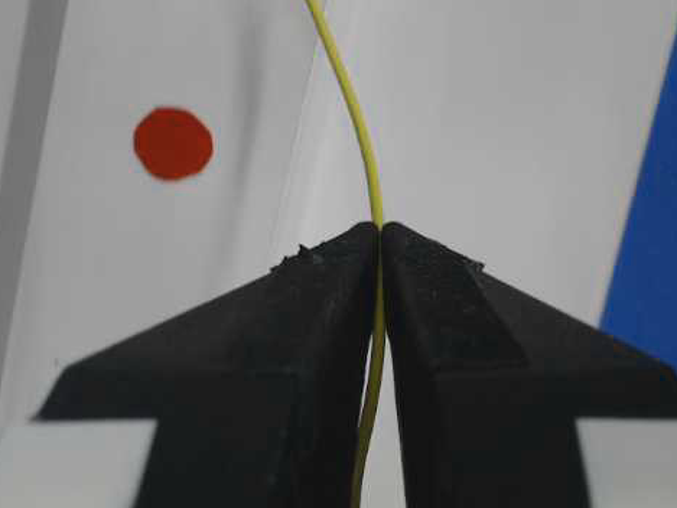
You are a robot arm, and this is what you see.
1. distance from camera to the point at (179,266)?
Approximately 208 millimetres
2. Need to know if the point at (127,94) is further from the camera than the point at (531,137).
No
3. Camera-to-point at (660,420) range?
Approximately 70 millimetres
4. How far is the point at (660,420) from the point at (534,124)?
Approximately 167 millimetres
5. Find the distance between the point at (666,446) and the point at (0,485).
Approximately 48 millimetres
